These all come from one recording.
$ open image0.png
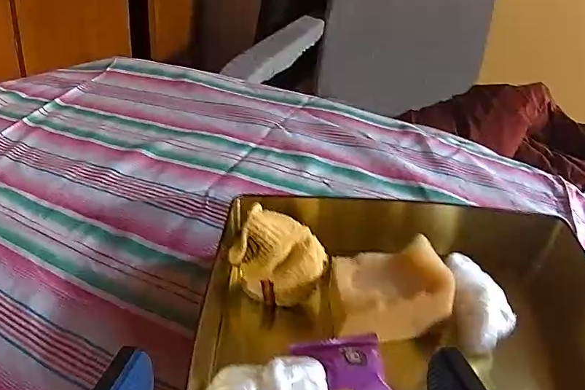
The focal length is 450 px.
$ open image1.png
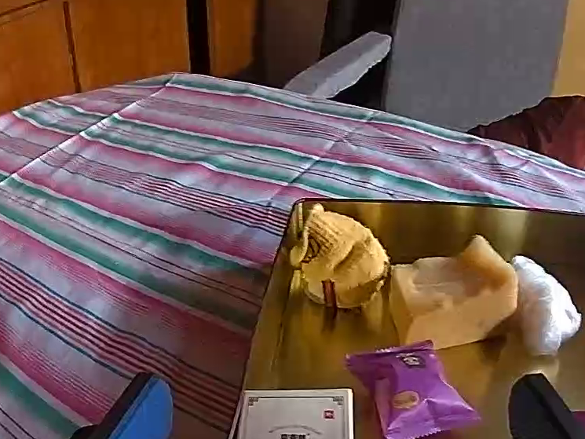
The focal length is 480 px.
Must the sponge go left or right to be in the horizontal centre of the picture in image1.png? Left.
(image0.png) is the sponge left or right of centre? Right.
